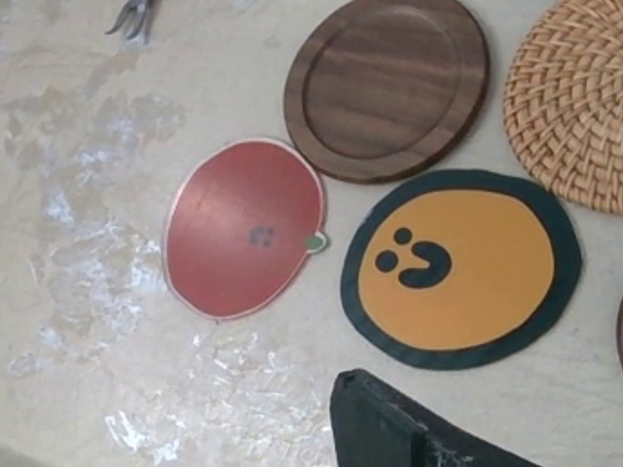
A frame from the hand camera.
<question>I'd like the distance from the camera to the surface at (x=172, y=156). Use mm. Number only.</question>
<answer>402</answer>
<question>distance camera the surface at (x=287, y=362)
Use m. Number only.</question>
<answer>0.350</answer>
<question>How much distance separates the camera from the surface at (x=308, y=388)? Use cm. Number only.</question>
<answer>34.3</answer>
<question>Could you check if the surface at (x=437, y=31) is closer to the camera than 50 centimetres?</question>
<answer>Yes.</answer>
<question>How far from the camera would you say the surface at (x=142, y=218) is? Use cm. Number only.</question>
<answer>40.0</answer>
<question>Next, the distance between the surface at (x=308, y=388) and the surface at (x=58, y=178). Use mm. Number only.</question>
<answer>192</answer>
